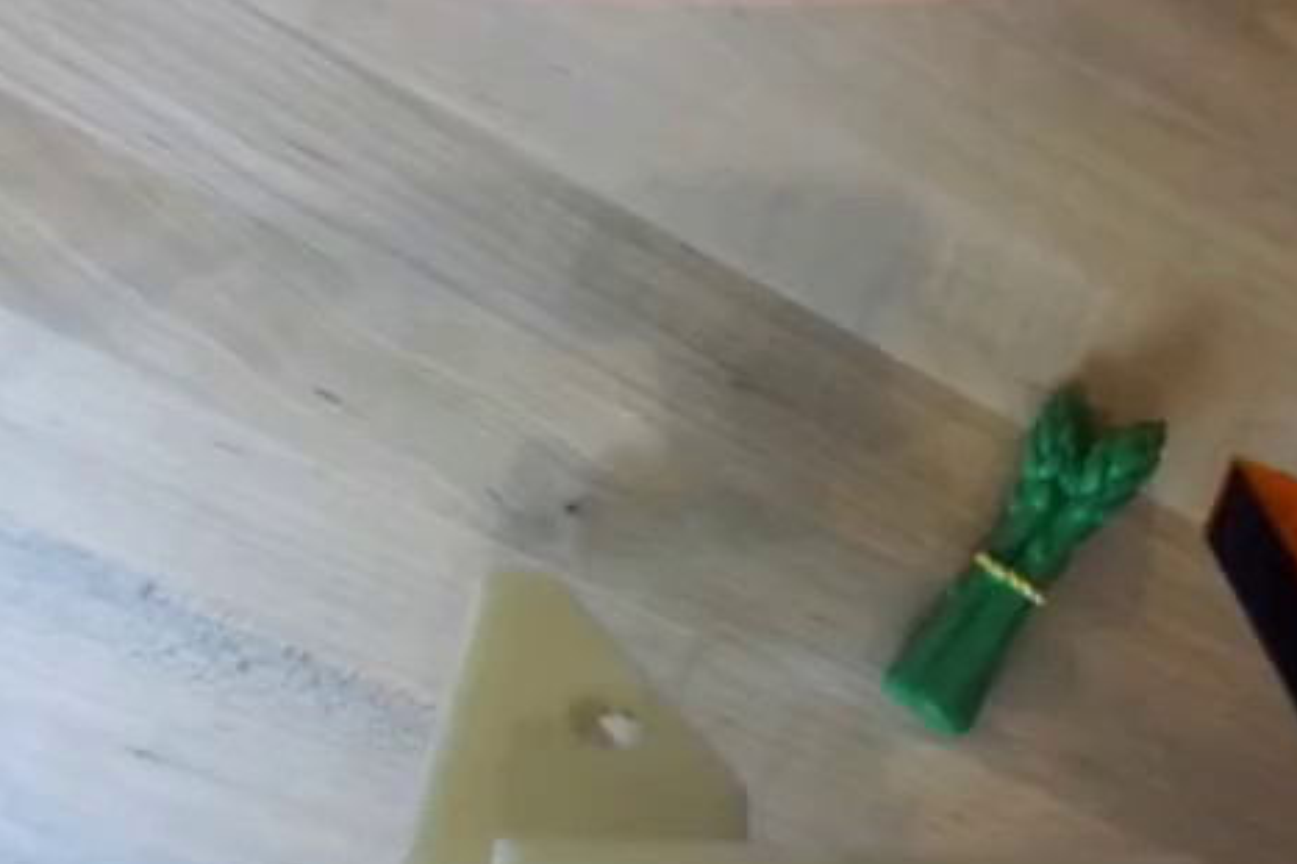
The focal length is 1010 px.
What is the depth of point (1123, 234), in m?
0.298
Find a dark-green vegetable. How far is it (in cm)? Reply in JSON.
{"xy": [1026, 559], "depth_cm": 28.2}
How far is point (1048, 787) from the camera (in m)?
0.299
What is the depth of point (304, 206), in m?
0.265
